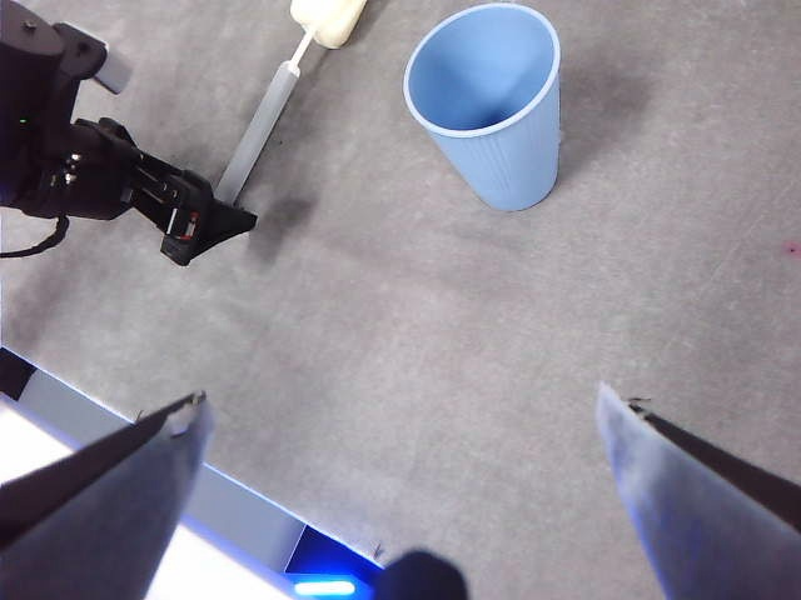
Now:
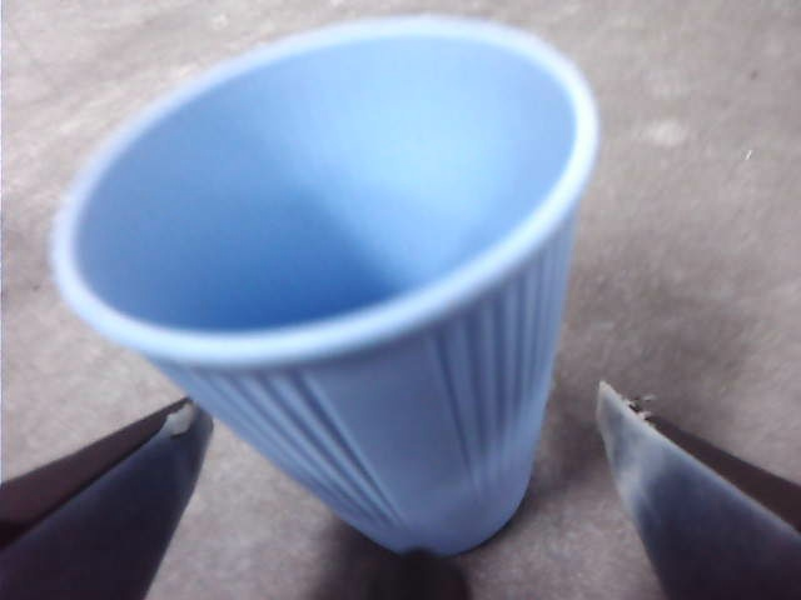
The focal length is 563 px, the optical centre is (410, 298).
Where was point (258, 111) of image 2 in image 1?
[443, 51]
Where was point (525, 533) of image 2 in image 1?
[557, 193]
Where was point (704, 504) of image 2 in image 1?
on the gripper
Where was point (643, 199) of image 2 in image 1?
[603, 22]
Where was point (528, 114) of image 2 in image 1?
[540, 38]
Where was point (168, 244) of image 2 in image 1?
[430, 108]
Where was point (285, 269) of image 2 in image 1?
[452, 107]
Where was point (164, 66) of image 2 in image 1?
out of view
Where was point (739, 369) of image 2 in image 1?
[644, 108]
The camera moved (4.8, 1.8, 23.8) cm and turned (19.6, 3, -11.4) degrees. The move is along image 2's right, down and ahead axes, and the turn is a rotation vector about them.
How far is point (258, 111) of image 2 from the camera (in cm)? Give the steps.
Same point in image 1: (443, 51)
Lens distortion: small
With the camera's turn undone = (443, 51) rotated by (-19.6, -3, 11.4) degrees = (438, 264)
Shift in x = 438 - 258 = 180 px
Pixels from centre = 438 - 410 = 28 px
Depth = (focal length · move right - pixels from centre · move ahead) / shift = (563 · 4.8 - 28 · 23.8) / 180 = (2702.4 - 666.4) / 180 = 2036 / 180 = 11.3 cm
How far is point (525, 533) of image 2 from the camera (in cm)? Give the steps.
Same point in image 1: (557, 193)
Lens distortion: small
With the camera's turn undone = (557, 193) rotated by (-19.6, -3, 11.4) degrees = (525, 415)
Shift in y = 415 - 533 = -118 px
Pixels from centre = 415 - 298 = 117 px
Depth = (focal length · move down - pixels from centre · move ahead) / shift = (563 · 1.8 - 117 · 23.8) / (-118) = (1013.4 - 2784.6) / (-118) = -1771.2 / (-118) = 15.0 cm
